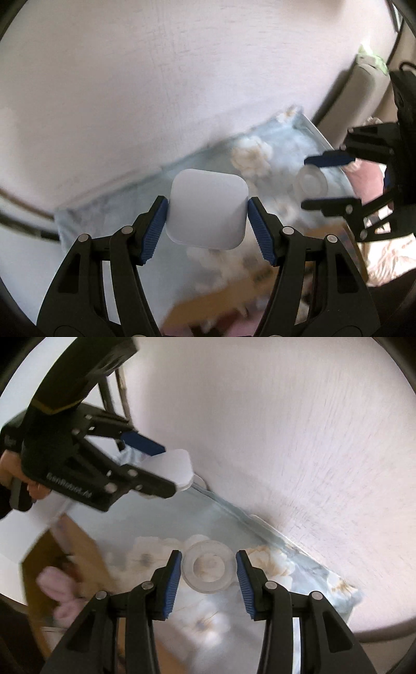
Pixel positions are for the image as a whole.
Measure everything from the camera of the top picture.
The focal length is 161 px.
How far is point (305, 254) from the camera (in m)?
0.062
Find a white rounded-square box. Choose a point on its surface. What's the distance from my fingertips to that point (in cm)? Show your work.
Where the fingertips would meet: at (207, 213), depth ≈ 13.1 cm
White rounded-square box: at (206, 207), depth ≈ 11.5 cm
Ahead = object depth − fingertip depth = 11.5 − 13.1 = -1.6 cm
Right of the fingertips ≈ 0.0 cm
Down from the fingertips ≈ -0.9 cm
Straight-line distance = √(ahead² + right² + down²) = √((-1.6)² + 0.0² + (-0.9)²) = 1.8 cm
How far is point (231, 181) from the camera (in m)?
0.122
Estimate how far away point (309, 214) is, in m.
0.268
